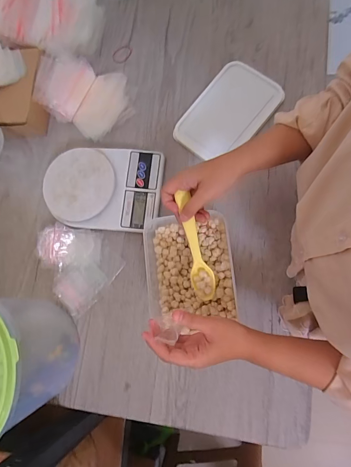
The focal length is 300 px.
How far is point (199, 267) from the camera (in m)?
0.405
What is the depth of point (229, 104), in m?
0.530
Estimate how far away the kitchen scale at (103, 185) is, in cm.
55.0
